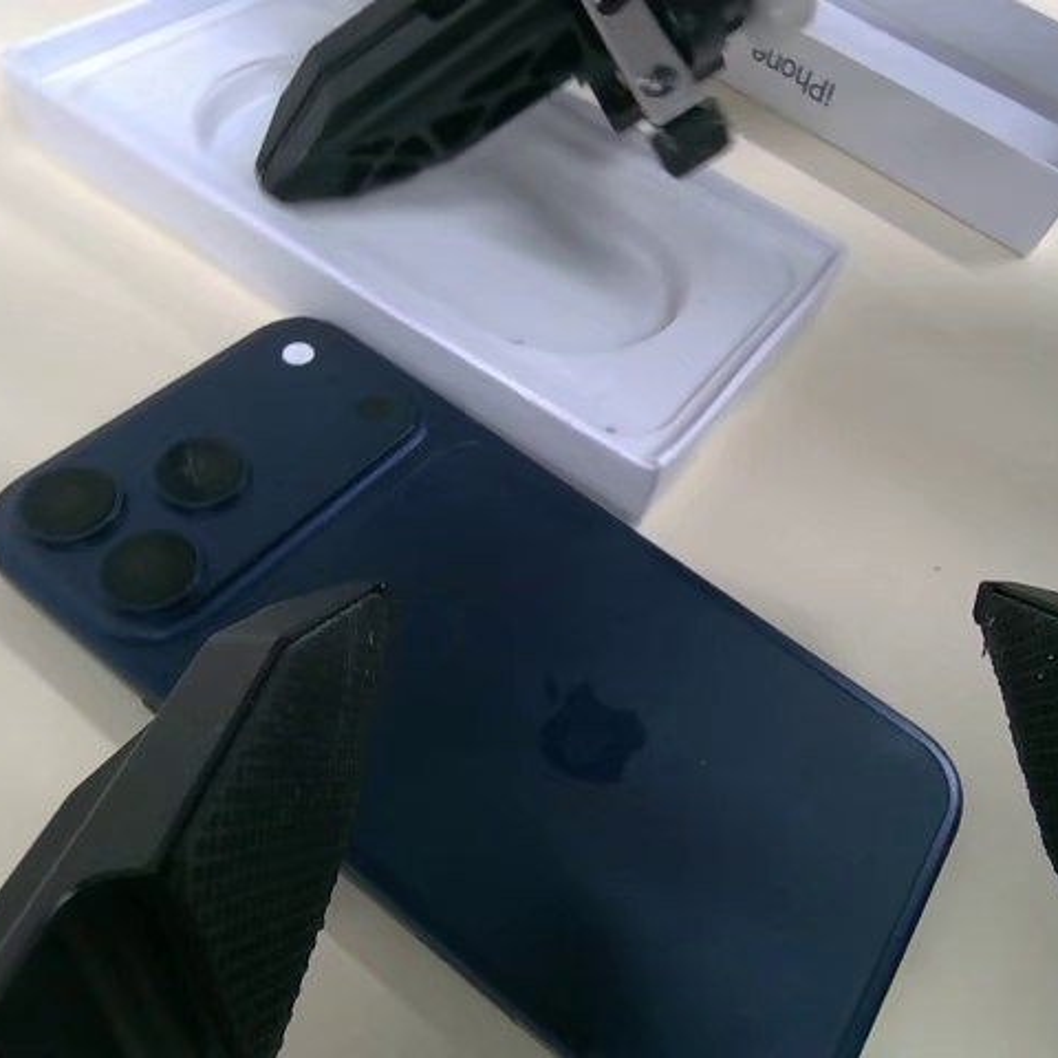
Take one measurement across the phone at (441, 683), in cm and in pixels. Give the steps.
Real span ≈ 16.0 cm
Edge pixels: (88, 437), (883, 992)
Span in pixels = √((883 − 88)² + (992 − 437)²) = 970 px
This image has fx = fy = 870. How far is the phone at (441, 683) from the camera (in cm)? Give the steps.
Depth = focal length × real span / span in pixels = 870 × 16.0 / 970 = 14.4 cm
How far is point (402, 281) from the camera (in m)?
0.186
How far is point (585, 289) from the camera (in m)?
0.196
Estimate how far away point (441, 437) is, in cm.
16.6
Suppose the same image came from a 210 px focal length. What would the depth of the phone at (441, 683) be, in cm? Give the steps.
Depth = focal length × real span / span in pixels = 210 × 16.0 / 970 = 3.5 cm
